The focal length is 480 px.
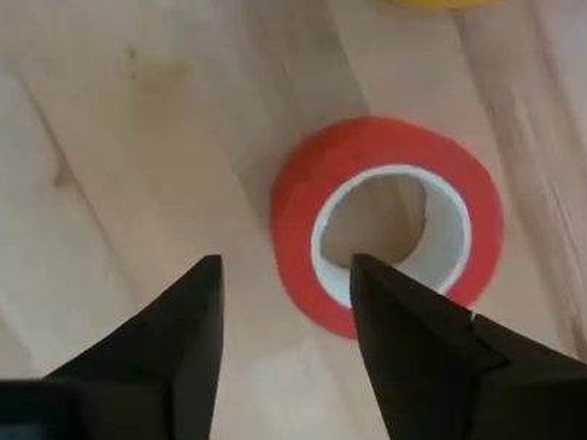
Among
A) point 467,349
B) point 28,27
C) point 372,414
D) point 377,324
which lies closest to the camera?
point 467,349

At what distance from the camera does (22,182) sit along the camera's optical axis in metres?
0.14

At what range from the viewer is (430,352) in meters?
0.07

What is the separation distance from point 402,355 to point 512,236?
9.4 centimetres

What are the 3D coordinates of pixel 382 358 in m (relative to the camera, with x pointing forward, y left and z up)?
(0.090, -0.016, -0.026)

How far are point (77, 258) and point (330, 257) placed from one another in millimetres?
81

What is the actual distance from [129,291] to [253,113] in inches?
2.76

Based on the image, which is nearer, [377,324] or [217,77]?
[377,324]

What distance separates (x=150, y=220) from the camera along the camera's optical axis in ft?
0.48

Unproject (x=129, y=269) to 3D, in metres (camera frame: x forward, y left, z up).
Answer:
(0.151, 0.053, -0.016)

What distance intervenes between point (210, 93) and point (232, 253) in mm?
50

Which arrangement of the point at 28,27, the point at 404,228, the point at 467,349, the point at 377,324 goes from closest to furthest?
the point at 467,349
the point at 377,324
the point at 28,27
the point at 404,228

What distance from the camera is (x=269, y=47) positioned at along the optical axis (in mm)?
134

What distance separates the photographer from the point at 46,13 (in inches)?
4.95

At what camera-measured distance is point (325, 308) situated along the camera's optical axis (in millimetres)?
143

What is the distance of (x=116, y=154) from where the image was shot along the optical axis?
140mm

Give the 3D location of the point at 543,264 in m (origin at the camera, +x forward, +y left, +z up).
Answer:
(0.163, -0.082, -0.015)

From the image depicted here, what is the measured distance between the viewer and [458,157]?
136mm

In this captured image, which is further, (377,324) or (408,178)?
(408,178)

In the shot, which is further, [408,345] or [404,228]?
[404,228]

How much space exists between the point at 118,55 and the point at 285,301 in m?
0.09

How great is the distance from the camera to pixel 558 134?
15.0 cm

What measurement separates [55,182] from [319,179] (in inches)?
3.17
